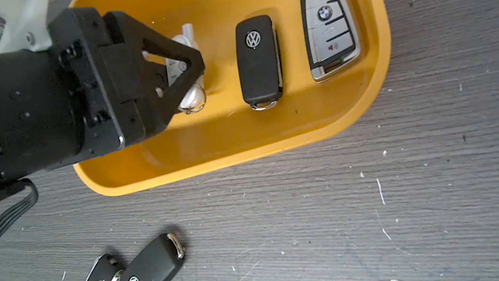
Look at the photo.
width of the black flip key at pixel <255, 33> in scene: 3.4 centimeters
